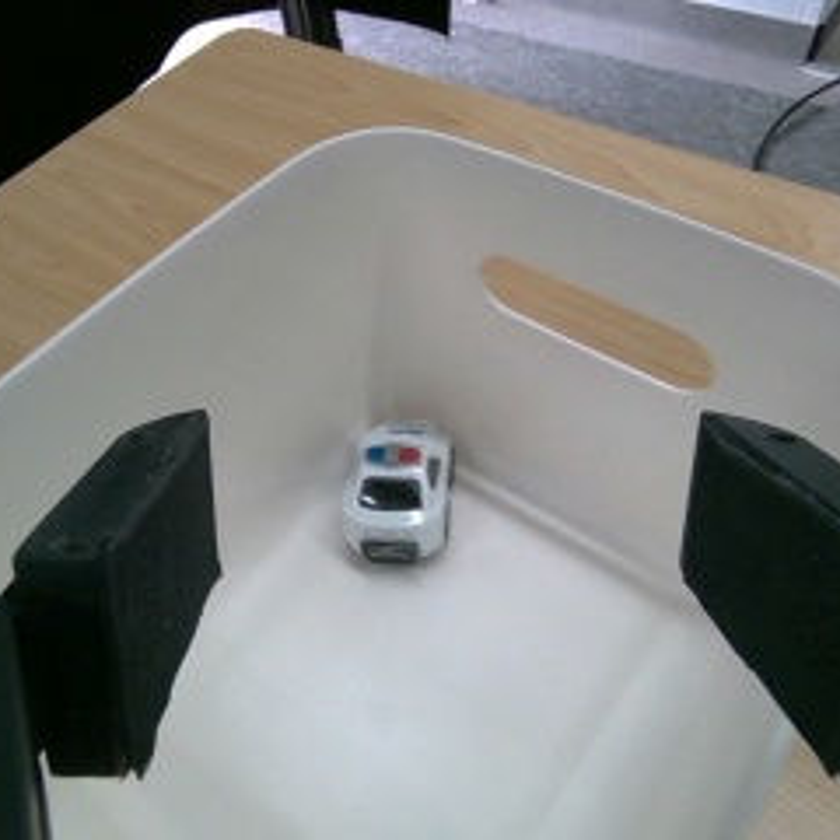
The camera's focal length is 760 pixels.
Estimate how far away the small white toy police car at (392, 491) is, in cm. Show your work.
Physical span ≈ 4.0 cm
Opposite edges: (344, 491), (449, 491)
Span in pixels = 449 − 344 = 105 px
Depth = focal length × physical span / span in pixels = 760 × 4.0 / 105 = 29.0 cm
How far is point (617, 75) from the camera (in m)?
1.61
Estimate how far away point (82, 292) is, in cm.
43.3
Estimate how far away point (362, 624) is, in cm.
29.1
